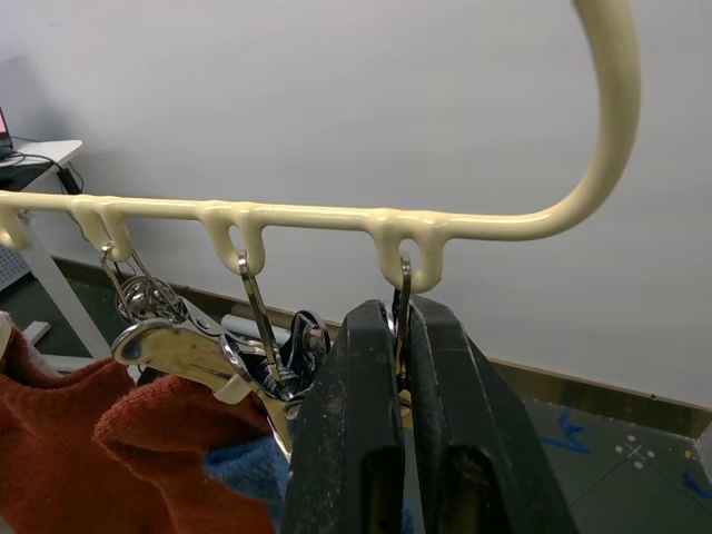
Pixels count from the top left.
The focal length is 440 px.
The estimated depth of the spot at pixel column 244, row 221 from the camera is 98 millimetres.
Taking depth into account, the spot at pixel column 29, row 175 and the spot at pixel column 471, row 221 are 1055 millimetres apart.
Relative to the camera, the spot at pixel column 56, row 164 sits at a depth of 884 millimetres.
